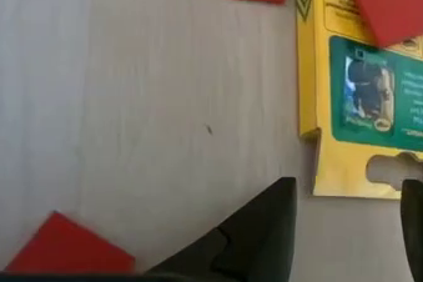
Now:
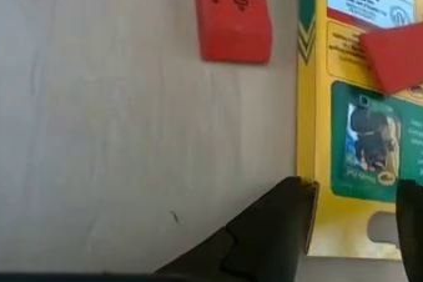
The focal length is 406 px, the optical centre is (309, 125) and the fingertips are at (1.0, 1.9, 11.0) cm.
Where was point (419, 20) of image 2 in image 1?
out of view
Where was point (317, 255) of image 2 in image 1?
[320, 194]
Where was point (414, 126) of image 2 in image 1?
[407, 77]
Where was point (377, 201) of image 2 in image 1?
[375, 146]
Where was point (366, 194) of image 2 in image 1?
[364, 139]
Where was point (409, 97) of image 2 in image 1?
[402, 50]
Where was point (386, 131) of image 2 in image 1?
[381, 82]
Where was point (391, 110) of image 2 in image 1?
[385, 62]
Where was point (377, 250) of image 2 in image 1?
[375, 190]
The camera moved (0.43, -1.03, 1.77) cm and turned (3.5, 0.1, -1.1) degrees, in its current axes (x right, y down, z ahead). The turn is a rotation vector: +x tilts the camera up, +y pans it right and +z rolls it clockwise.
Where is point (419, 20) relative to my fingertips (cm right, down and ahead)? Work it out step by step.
Match in image 1: out of view, so can't triangulate
Estimated depth ≈ 13.4 cm
Right of the camera = (x - centre x) * depth / focal length = (419 - 309) * 13.4 / 406 = 3.6 cm
Down from the camera = (y - centre y) * depth / focal length = (20 - 125) * 13.4 / 406 = -3.5 cm
Offset = (right, down, depth) - fingertips = (3.6, -3.5, 13.4) - (1.0, 1.9, 11.0) = (2.6, -5.4, 2.4) cm
Between the fingers? no
